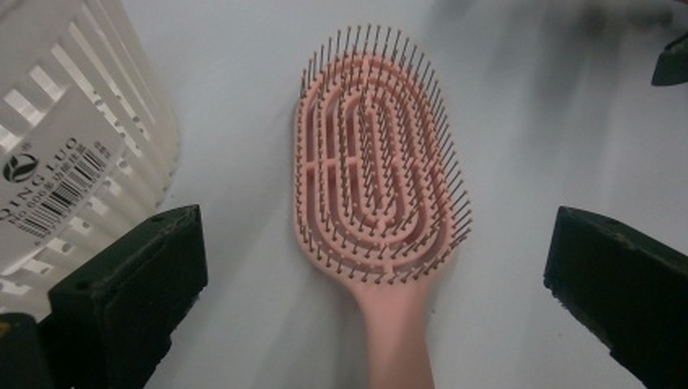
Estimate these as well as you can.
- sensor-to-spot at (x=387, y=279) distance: 12.9 cm
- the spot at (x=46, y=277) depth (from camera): 11.2 cm
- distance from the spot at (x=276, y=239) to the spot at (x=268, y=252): 0.7 cm
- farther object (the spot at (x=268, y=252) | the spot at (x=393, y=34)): the spot at (x=393, y=34)
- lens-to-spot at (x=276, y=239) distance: 15.6 cm
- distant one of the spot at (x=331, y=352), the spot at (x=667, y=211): the spot at (x=667, y=211)
